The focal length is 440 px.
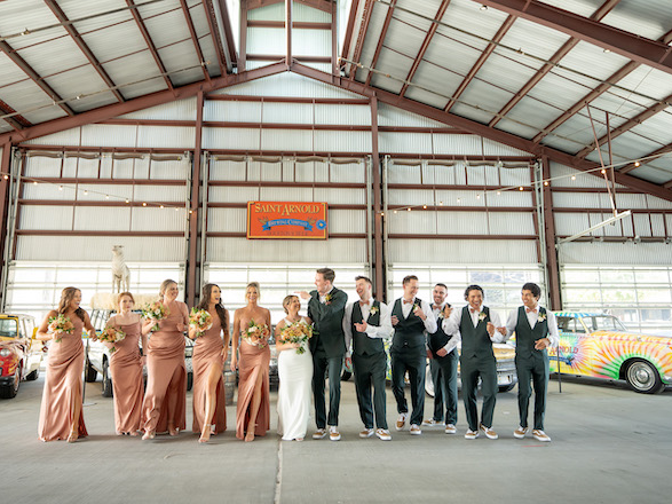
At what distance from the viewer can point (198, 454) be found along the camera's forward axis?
4105 millimetres

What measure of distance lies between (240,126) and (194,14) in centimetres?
381

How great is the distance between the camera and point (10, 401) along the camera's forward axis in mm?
7442

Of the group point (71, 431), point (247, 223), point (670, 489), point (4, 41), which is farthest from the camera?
point (247, 223)

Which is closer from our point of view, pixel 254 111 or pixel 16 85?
pixel 16 85

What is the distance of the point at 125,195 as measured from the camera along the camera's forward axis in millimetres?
14882

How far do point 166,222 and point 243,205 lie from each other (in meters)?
2.64

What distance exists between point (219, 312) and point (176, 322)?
1.60ft

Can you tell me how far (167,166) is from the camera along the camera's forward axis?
15222 mm

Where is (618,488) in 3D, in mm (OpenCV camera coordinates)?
(2070, 1734, 3326)

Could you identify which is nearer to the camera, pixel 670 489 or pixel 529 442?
pixel 670 489

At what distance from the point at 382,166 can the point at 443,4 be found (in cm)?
553

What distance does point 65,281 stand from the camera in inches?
564

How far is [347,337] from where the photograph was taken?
4.87m

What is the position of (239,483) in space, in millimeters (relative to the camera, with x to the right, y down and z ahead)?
(-722, 1737, 3304)

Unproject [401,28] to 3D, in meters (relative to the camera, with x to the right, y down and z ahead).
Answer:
(1.95, -6.71, 13.38)

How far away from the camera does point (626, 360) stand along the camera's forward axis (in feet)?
28.1

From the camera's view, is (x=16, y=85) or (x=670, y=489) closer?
(x=670, y=489)

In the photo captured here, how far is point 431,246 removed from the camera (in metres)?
15.7

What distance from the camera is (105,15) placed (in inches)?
458

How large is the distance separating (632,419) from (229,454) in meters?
5.22

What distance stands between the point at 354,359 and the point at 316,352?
16.7 inches

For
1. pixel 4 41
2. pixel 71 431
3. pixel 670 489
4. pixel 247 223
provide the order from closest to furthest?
pixel 670 489 < pixel 71 431 < pixel 4 41 < pixel 247 223
